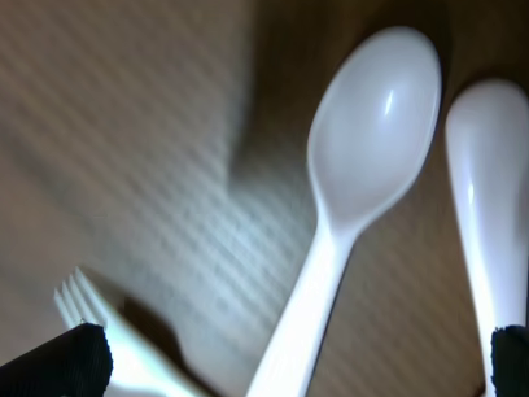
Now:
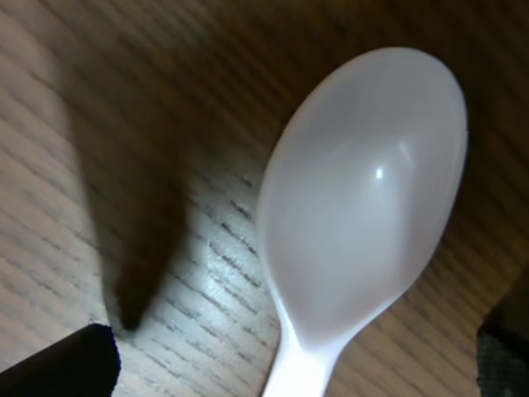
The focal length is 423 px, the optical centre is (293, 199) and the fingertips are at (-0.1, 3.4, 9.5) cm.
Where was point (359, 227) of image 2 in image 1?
[375, 143]
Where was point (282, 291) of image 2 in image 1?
[319, 182]
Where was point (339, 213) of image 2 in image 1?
[361, 131]
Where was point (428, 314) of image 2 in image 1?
[417, 227]
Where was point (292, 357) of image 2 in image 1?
[323, 240]
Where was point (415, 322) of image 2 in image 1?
[408, 236]
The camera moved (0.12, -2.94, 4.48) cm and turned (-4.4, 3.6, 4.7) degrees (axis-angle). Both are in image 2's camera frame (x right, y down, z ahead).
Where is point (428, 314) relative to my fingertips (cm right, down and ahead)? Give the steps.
Same point in image 1: (417, 227)
Lens distortion: small
With the camera's turn undone = (417, 227) rotated by (4.4, -3.6, -4.7) degrees = (389, 185)
Parallax in y = 185 - 314 = -129 px
Pixels from centre = 185 - 199 = -14 px
Depth = (focal length · move down - pixels from centre · move ahead) / parallax = (423 · (-2.94) - (-14) · 4.48) / (-129) = (-1243.62 - (-62.72)) / (-129) = -1180.9 / (-129) = 9.2 cm
Right of the camera = (x - centre x) · depth / focal length = (428 - 293) · 9.2 / 423 = 2.9 cm
Down from the camera = (y - centre y) · depth / focal length = (314 - 199) · 9.2 / 423 = 2.5 cm
From the fingertips = (right, down, depth) - fingertips = (2.9, 2.5, 9.2) - (-0.1, 3.4, 9.5) = (3.0, -0.9, -0.3) cm
Between the fingers? maybe
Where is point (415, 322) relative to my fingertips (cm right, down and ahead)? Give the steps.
Same point in image 1: (408, 236)
Lens distortion: small
With the camera's turn undone = (408, 236) rotated by (4.4, -3.6, -4.7) degrees = (381, 195)
Parallax in y = 195 - 322 = -127 px
Pixels from centre = 195 - 199 = -4 px
Depth = (focal length · move down - pixels from centre · move ahead) / parallax = (423 · (-2.94) - (-4) · 4.48) / (-127) = (-1243.62 - (-17.92)) / (-127) = -1225.7 / (-127) = 9.7 cm
Right of the camera = (x - centre x) · depth / focal length = (415 - 293) · 9.7 / 423 = 2.8 cm
Down from the camera = (y - centre y) · depth / focal length = (322 - 199) · 9.7 / 423 = 2.8 cm
From the fingertips = (right, down, depth) - fingertips = (2.8, 2.8, 9.7) - (-0.1, 3.4, 9.5) = (2.9, -0.6, 0.2) cm
Between the fingers? maybe
